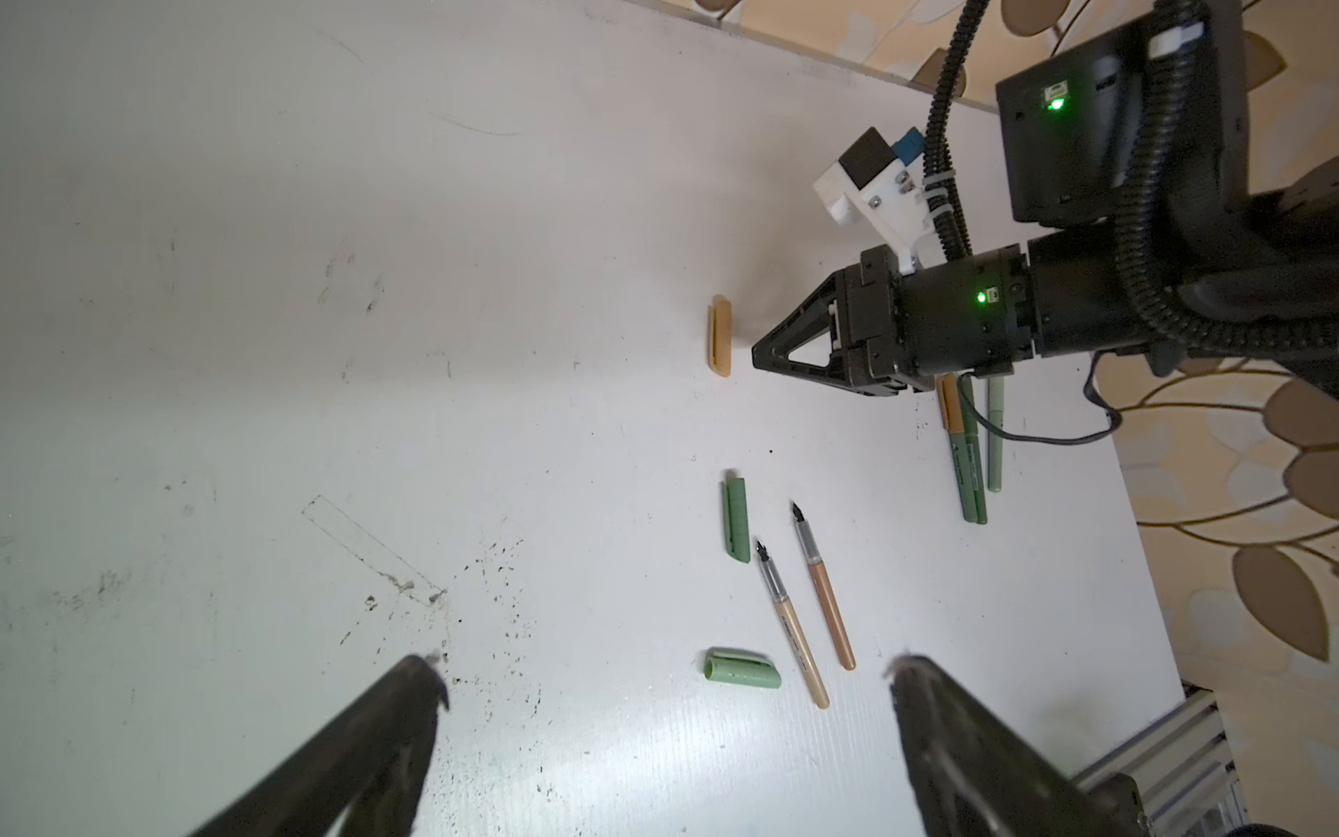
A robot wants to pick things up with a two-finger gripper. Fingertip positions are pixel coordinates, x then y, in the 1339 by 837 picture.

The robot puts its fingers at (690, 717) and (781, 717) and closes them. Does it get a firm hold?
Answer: No

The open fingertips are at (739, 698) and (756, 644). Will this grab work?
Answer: Yes

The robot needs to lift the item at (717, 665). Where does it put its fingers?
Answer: [[736, 701], [745, 639]]

